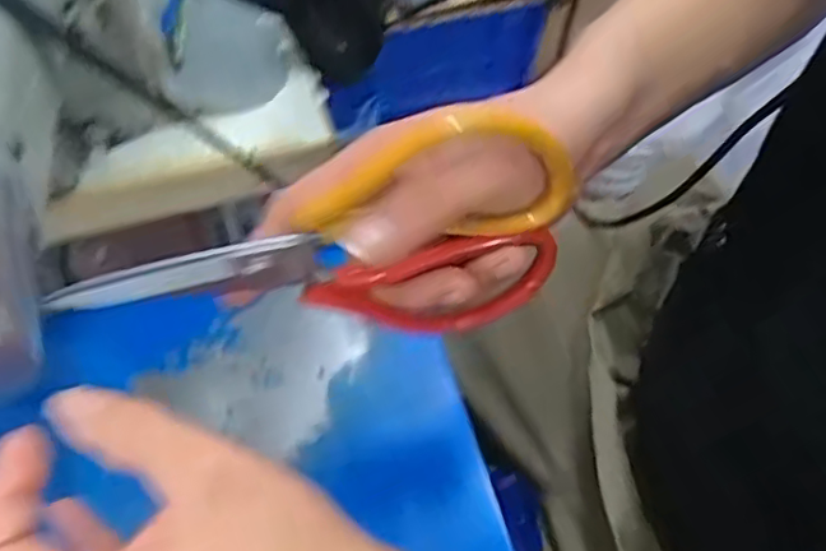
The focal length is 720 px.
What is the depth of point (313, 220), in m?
0.283
